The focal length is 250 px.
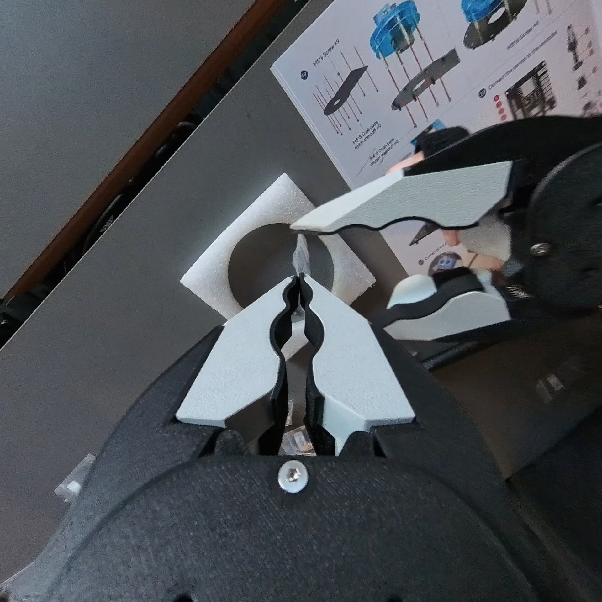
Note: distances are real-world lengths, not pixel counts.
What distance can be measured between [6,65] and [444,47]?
0.914 feet

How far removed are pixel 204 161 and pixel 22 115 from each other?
0.112 meters

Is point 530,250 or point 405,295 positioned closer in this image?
point 530,250

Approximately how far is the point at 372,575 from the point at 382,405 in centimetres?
3.4

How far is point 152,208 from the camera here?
7.48 inches

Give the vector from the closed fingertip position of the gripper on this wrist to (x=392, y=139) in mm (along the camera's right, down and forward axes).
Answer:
(71, -110, 42)

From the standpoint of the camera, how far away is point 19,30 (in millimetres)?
148

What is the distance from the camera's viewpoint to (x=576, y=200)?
10.0cm

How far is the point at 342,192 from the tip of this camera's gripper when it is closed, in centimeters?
9.7

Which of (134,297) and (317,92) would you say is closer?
(317,92)

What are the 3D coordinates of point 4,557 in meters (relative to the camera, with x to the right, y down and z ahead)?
(-0.342, 0.296, 0.292)

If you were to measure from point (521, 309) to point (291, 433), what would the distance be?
0.246 meters

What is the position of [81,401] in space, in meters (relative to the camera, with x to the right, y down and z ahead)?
(-0.206, 0.094, 0.237)

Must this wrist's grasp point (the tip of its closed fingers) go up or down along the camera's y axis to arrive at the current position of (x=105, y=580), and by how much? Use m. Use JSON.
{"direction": "down", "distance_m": 0.057}

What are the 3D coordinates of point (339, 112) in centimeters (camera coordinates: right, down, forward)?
(2.8, -13.8, 18.4)

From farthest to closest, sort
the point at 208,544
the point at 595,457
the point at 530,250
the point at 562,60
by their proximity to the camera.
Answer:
the point at 595,457 > the point at 562,60 > the point at 530,250 > the point at 208,544

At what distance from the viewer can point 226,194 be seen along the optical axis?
0.193m

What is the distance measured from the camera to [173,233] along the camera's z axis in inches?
7.80

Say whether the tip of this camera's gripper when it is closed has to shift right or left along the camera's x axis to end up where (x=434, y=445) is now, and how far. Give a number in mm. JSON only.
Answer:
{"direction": "right", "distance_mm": 32}

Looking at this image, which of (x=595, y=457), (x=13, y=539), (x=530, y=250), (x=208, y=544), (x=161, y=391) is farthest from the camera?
(x=595, y=457)

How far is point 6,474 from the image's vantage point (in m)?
0.253

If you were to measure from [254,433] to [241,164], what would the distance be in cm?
18.4

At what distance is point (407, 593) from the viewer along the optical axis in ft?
0.123

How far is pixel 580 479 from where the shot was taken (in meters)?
0.323

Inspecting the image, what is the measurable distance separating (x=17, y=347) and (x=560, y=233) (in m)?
0.369

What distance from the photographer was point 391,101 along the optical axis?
185mm

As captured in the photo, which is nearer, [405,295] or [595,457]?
[405,295]
